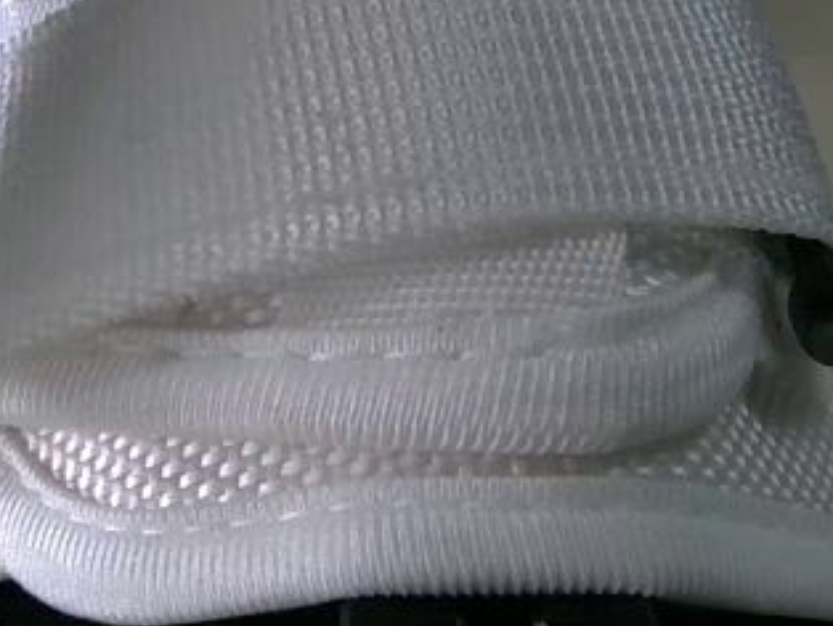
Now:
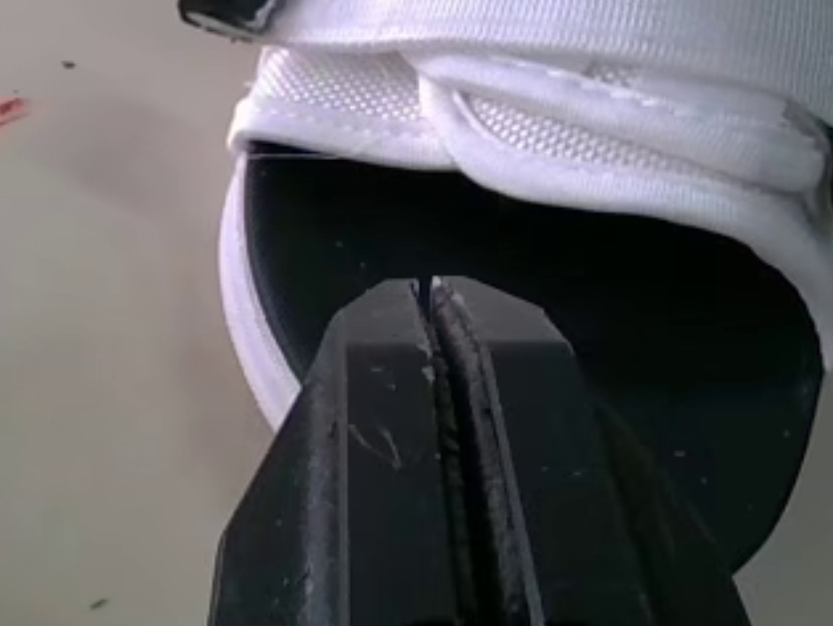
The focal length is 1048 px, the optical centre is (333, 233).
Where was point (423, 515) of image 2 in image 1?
on the gripper
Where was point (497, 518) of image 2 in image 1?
on the gripper
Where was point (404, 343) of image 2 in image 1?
on the gripper
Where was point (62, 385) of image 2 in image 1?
out of view
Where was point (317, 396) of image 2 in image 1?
on the gripper
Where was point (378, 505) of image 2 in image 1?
on the gripper
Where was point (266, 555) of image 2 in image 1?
on the gripper
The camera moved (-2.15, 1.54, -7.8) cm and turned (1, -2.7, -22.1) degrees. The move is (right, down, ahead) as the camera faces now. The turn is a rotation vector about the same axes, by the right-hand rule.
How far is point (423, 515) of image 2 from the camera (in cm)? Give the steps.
Match in image 1: it moves with the camera, so can't triangulate
Depth by eye ~ 6.2 cm
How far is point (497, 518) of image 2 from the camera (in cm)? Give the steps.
Match in image 1: it moves with the camera, so can't triangulate
Depth by eye ~ 6.3 cm
